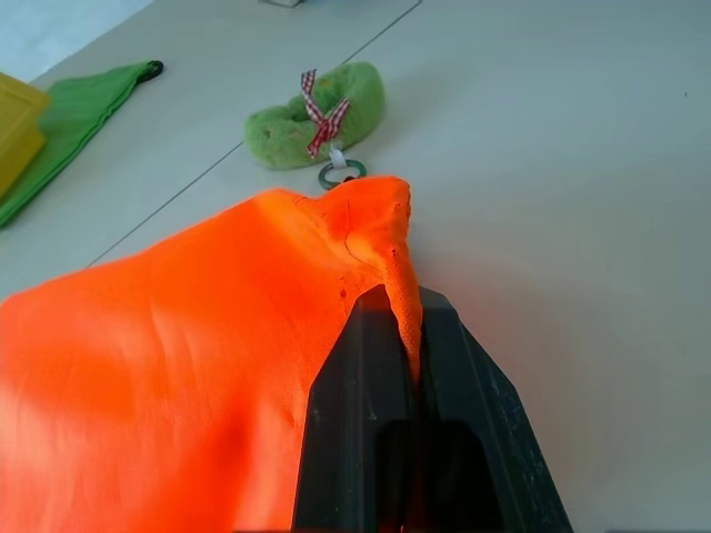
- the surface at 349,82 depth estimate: 22.9 centimetres
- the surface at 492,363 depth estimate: 6.8 centimetres
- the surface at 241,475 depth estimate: 10.7 centimetres
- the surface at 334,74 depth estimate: 23.5 centimetres
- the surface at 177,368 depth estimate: 13.0 centimetres
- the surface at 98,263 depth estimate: 25.4 centimetres
